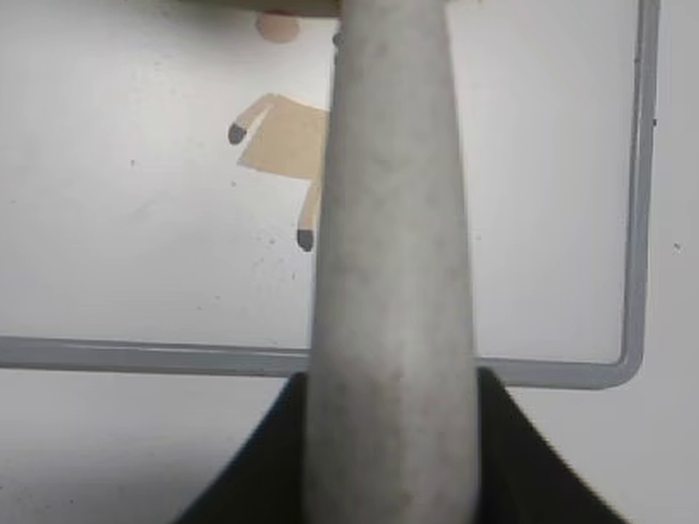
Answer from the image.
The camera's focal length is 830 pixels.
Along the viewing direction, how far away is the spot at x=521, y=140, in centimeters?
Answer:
27 cm.
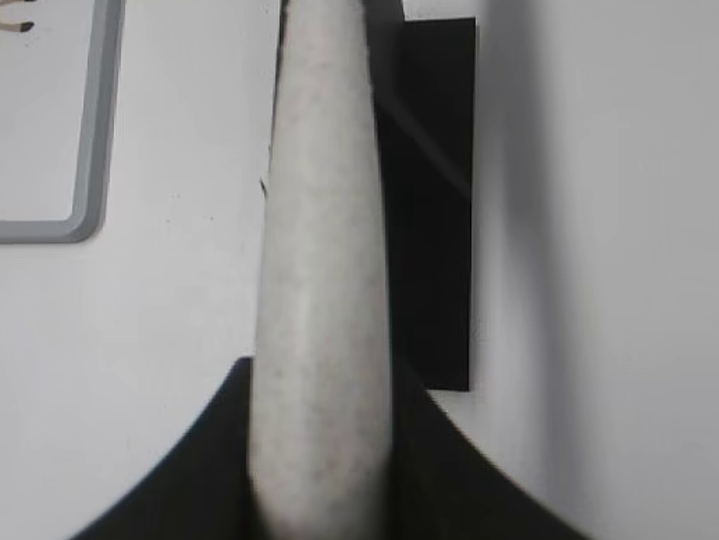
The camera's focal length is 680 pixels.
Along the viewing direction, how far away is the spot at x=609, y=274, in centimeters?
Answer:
27 cm.
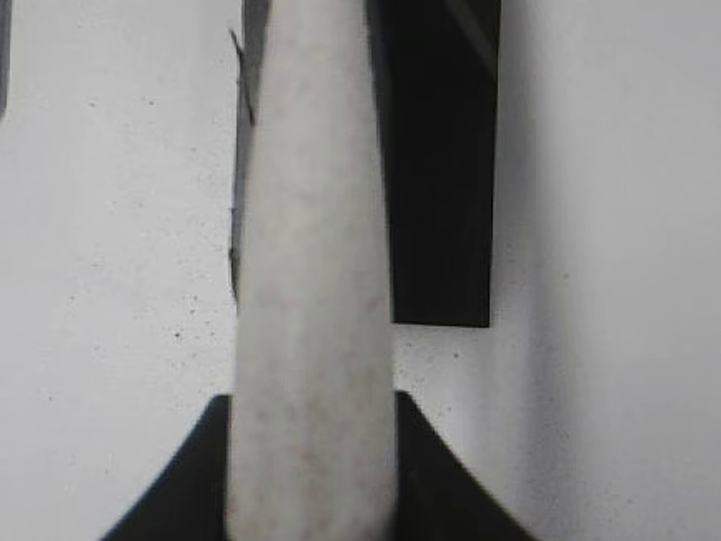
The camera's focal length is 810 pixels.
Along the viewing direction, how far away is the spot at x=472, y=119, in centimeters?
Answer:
25 cm.
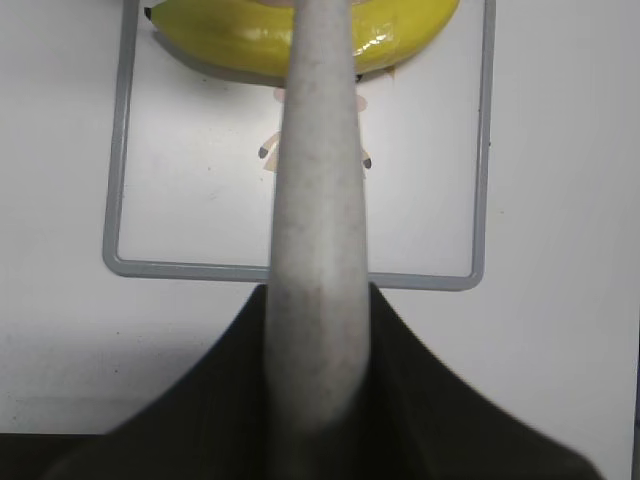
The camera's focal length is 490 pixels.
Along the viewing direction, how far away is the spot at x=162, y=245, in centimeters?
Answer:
27 cm.
